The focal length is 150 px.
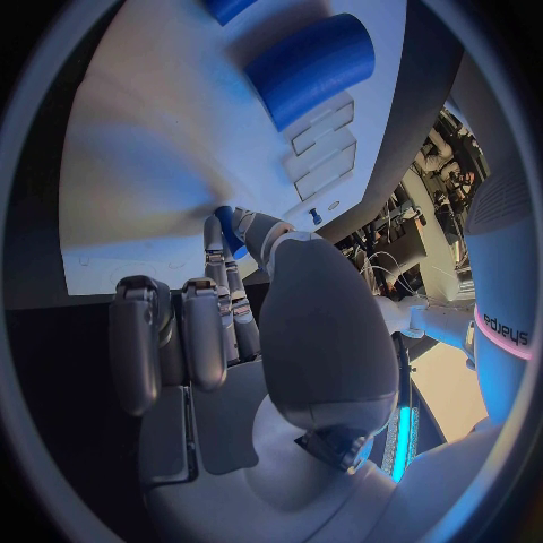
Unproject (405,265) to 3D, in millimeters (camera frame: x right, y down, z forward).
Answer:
(1274, -46, 1070)

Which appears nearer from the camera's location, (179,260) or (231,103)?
(231,103)

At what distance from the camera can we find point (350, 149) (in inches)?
4.35

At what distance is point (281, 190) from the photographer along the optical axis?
0.524 feet

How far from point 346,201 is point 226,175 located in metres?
0.243

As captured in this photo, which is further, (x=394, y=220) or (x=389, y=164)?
(x=394, y=220)

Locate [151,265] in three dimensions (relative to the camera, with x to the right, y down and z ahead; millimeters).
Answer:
(-147, -6, 160)

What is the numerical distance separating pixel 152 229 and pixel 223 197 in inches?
2.83

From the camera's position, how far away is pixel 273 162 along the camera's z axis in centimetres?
12.0

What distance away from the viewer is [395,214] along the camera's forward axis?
108.9 cm

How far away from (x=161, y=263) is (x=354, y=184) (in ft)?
0.998

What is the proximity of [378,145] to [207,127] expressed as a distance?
0.207m

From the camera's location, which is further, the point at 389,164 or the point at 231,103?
the point at 389,164

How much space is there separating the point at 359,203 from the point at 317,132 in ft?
0.943

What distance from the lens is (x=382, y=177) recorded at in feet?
0.784

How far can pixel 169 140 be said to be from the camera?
0.066 metres

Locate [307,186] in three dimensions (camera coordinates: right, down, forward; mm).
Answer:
(40, -68, 141)

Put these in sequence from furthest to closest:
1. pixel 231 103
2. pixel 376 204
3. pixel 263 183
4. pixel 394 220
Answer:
pixel 394 220, pixel 376 204, pixel 263 183, pixel 231 103

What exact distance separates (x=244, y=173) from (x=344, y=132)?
88 mm

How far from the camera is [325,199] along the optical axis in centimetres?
21.4

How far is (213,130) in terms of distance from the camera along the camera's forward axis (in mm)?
76

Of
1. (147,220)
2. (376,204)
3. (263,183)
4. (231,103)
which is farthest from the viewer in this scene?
(376,204)

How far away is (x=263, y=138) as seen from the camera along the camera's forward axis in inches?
3.78
